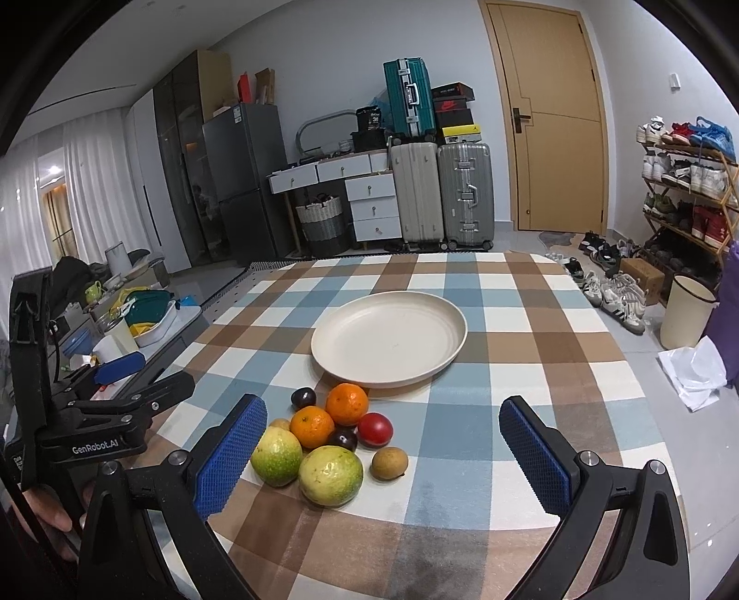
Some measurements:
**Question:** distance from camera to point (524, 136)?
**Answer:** About 1684 mm

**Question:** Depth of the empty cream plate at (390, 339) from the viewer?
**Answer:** About 372 mm

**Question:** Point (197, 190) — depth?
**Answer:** About 2144 mm

